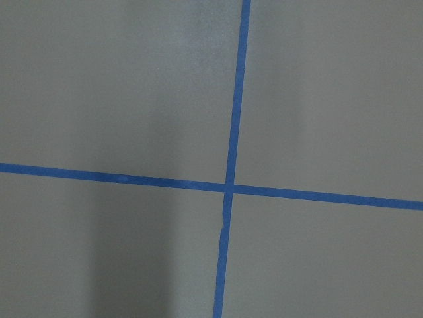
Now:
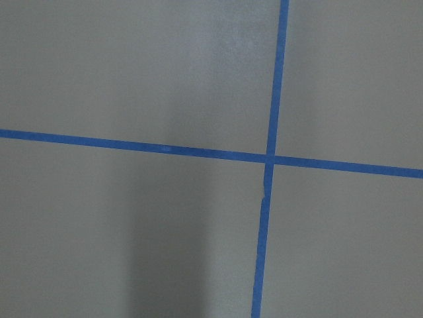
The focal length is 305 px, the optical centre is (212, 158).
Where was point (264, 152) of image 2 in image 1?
[223, 182]
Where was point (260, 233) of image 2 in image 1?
[219, 262]
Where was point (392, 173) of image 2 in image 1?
[348, 201]
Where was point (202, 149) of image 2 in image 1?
[161, 178]
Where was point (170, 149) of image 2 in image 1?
[128, 178]
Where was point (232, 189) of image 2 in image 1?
[191, 219]
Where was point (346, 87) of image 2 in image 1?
[304, 116]
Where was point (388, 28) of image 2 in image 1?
[346, 56]
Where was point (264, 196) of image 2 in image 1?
[223, 225]
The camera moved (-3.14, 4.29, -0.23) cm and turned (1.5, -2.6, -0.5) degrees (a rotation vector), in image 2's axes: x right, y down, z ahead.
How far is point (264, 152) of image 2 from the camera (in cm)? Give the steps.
Same point in image 1: (223, 182)
Lens distortion: small
Corrected for the turn = (223, 182) rotated by (-1.5, 2.6, 0.5) degrees = (237, 190)
Shift in y = 190 − 152 = 38 px
Pixels from centre = 190 − 158 = 32 px
Depth = (focal length × move down − pixels from centre × move ahead) / shift = (305 × 4.29 − 32 × (-0.23)) / 38 = (1308.45 − (-7.36)) / 38 = 1315.81 / 38 = 34.6 cm
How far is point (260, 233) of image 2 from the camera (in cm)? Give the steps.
Same point in image 1: (219, 262)
Lens distortion: small
Corrected for the turn = (219, 262) rotated by (-1.5, 2.6, 0.5) degrees = (232, 271)
Shift in y = 271 − 233 = 38 px
Pixels from centre = 271 − 158 = 113 px
Depth = (focal length × move down − pixels from centre × move ahead) / shift = (305 × 4.29 − 113 × (-0.23)) / 38 = (1308.45 − (-25.99)) / 38 = 1334.44 / 38 = 35.1 cm
